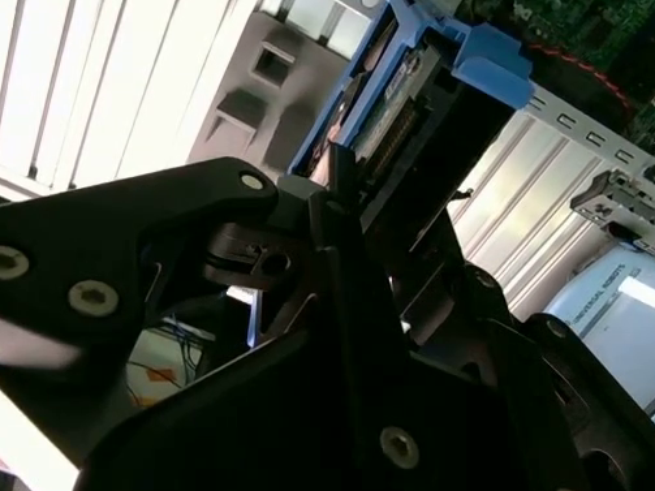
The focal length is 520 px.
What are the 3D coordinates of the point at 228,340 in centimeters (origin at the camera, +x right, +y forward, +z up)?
(-27.9, 147.1, -26.9)

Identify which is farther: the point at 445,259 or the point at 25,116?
the point at 25,116

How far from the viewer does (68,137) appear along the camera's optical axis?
50.0 centimetres

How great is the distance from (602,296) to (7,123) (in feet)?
2.008

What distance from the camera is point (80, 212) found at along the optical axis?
8.2cm

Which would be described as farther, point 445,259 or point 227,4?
point 227,4

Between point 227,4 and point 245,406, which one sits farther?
point 227,4

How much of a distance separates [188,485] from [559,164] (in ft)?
1.629

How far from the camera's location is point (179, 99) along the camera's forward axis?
472 millimetres

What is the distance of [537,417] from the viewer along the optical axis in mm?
82

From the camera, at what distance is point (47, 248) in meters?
0.074

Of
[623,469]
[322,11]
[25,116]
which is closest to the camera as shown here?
[623,469]

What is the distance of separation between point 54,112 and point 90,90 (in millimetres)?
46

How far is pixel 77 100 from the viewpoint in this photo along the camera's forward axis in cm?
47.9

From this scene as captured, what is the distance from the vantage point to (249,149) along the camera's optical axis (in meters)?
0.486

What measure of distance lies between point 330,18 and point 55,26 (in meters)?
0.238

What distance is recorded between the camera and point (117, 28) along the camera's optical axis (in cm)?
44.1

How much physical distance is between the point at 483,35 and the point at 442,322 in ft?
0.231

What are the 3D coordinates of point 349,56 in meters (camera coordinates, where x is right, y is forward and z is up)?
(0.019, 0.441, 0.163)

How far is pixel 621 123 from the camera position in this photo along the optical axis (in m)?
0.305

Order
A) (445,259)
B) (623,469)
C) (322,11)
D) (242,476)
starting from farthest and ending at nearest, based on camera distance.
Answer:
(322,11)
(445,259)
(623,469)
(242,476)

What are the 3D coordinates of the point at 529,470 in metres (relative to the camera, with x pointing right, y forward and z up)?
(0.028, 0.072, -0.032)

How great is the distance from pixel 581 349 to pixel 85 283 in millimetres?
102
